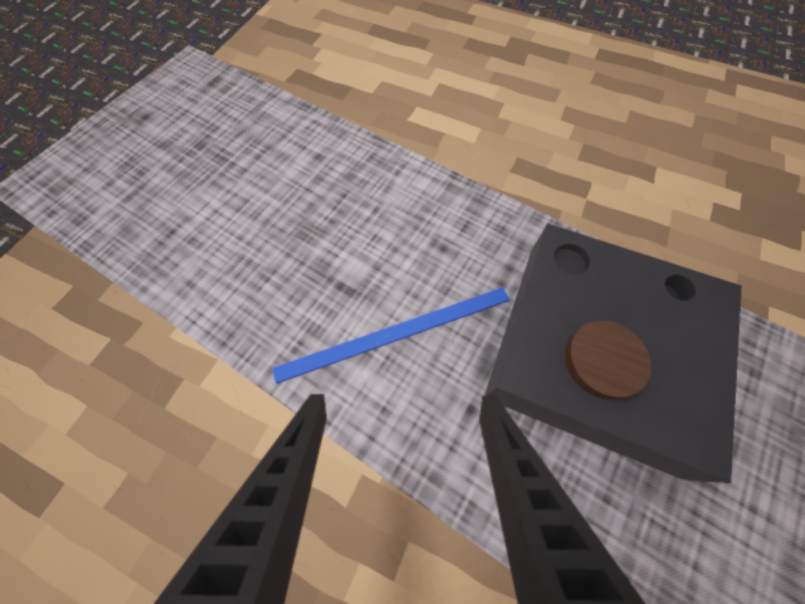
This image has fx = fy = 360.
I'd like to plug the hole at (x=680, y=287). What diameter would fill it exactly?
2 cm
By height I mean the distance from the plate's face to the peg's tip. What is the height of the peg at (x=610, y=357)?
1 cm
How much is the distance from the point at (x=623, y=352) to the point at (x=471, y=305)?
10 cm
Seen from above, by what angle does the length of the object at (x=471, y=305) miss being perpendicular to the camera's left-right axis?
71°
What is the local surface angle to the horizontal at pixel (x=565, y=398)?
0°
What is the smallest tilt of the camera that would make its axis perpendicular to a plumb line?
66°
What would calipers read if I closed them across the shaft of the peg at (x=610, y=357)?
5 cm
